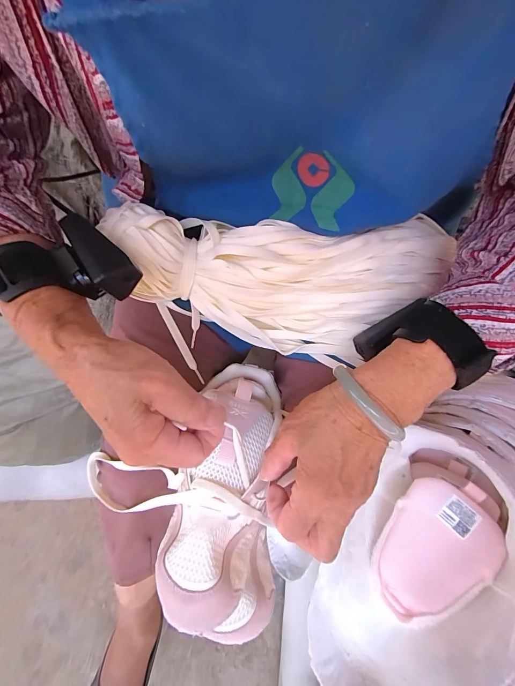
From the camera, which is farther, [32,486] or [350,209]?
[32,486]

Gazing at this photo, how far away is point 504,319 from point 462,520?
7.16 inches

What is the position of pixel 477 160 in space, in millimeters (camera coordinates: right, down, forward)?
(142, -118, 199)

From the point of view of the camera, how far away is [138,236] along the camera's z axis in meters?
0.262

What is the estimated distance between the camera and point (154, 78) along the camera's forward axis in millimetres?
163

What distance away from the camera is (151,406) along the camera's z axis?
0.636ft

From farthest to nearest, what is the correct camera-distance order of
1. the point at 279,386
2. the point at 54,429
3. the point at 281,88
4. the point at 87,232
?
the point at 54,429 > the point at 279,386 > the point at 87,232 > the point at 281,88

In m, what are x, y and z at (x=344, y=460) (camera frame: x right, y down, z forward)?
(0.056, 0.076, 0.199)

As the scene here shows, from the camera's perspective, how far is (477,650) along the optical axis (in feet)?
0.678

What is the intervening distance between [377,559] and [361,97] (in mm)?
332

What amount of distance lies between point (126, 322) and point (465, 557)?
366 mm

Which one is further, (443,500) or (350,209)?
(443,500)

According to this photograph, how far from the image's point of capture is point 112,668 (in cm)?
45.2

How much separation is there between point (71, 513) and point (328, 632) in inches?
23.18

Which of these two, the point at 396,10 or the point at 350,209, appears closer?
the point at 396,10

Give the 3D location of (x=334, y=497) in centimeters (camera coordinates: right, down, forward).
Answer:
(4.9, 9.8, 19.5)

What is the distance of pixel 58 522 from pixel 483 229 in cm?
82.7

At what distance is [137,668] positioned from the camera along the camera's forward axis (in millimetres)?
447

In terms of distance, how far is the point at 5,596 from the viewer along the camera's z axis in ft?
1.926

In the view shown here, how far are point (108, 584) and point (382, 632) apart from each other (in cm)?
56.0

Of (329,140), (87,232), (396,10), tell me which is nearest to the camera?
(396,10)

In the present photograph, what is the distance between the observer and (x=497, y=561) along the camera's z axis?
239 millimetres

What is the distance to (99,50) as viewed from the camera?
0.149m
